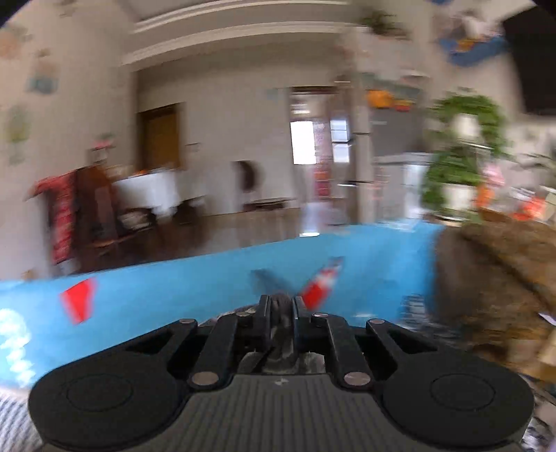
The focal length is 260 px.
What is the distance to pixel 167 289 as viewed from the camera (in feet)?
1.016

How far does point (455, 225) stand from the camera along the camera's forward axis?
339mm

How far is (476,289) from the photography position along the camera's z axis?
0.805ft

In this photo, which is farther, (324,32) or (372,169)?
(324,32)

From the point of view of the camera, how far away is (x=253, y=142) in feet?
11.842

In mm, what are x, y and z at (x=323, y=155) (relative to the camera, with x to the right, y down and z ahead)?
(667, -1334, 3847)

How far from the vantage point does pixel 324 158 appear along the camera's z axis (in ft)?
12.665

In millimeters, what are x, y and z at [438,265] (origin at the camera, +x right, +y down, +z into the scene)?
(244, 37, 345)

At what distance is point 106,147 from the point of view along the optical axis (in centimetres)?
206.0

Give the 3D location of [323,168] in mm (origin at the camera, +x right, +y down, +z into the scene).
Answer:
(676, -1146, 3911)

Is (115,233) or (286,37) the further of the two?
(286,37)

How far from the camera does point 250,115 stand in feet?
11.523

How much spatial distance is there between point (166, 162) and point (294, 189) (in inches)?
80.73

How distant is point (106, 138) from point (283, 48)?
2.863 meters

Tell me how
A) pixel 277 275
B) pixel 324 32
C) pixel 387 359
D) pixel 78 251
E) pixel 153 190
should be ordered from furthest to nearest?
pixel 324 32 > pixel 153 190 > pixel 78 251 > pixel 277 275 > pixel 387 359

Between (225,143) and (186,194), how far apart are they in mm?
1973

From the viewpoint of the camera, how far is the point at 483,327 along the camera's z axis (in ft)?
0.680

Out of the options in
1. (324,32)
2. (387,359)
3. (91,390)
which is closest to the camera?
(91,390)

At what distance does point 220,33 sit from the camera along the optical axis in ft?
7.129

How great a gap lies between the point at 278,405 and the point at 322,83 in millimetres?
4219

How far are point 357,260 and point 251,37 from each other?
10.129 ft

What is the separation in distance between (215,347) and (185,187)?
2056mm

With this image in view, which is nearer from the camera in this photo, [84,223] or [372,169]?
[84,223]
